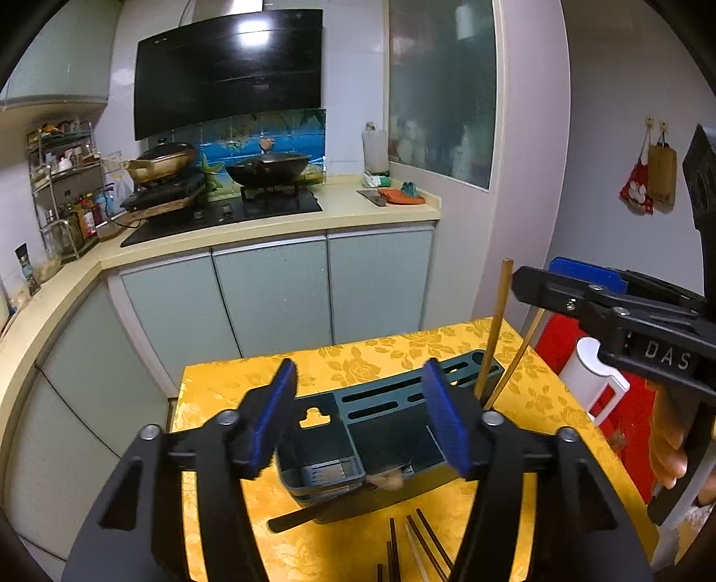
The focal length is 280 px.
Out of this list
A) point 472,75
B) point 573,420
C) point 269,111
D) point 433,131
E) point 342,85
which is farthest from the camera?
point 342,85

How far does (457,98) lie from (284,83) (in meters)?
0.693

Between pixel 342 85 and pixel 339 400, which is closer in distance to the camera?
pixel 339 400

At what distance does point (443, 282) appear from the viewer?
3.116 feet

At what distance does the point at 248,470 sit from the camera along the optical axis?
0.061 m

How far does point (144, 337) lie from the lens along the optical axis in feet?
2.638

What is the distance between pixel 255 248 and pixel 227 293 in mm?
183

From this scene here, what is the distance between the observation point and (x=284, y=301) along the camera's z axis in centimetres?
90.9

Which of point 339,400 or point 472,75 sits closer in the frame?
point 339,400

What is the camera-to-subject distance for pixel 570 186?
141.8cm

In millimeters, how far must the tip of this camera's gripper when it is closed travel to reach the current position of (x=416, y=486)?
185

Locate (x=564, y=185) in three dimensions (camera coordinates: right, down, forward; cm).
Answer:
(151.3, -82.0, 147.0)

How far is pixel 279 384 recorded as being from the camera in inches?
3.84

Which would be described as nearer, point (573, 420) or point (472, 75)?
point (573, 420)

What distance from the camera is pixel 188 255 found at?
0.726 meters

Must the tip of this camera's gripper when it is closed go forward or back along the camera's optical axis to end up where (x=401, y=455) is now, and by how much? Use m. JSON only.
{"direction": "forward", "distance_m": 0.119}

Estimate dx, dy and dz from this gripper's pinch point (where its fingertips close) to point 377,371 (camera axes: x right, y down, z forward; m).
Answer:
(0.032, 0.087, 0.309)

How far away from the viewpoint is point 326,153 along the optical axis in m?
1.191

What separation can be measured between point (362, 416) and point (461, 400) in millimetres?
131

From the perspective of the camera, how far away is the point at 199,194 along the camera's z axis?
99.9 centimetres

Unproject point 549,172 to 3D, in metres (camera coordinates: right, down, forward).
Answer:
(0.571, -0.372, 0.610)

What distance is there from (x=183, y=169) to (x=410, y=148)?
901mm

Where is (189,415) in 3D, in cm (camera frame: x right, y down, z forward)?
(-26.0, 18.4, 34.3)

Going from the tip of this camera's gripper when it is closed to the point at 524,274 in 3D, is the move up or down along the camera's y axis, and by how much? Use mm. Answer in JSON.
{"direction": "up", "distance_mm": 46}

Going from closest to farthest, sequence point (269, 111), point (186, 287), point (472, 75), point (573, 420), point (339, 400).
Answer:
point (339, 400) → point (573, 420) → point (472, 75) → point (186, 287) → point (269, 111)

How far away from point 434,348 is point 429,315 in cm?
62.3

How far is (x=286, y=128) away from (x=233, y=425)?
4.316 ft
